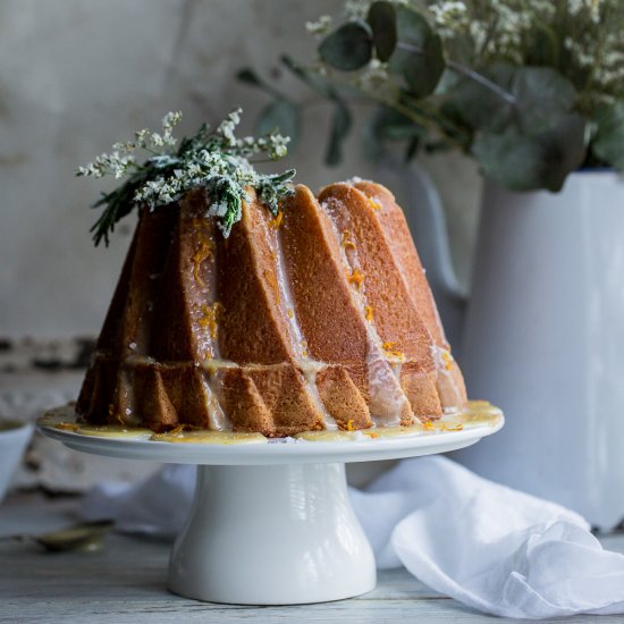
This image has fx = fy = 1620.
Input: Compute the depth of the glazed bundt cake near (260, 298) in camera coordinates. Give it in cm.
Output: 93.2 cm
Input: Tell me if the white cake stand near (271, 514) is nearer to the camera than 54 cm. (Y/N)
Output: N
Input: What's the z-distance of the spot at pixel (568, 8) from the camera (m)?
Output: 1.187 m
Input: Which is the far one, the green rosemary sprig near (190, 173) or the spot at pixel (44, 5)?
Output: the spot at pixel (44, 5)
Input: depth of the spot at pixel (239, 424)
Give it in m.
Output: 0.923 m
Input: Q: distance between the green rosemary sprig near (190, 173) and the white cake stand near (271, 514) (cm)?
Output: 21.0 cm
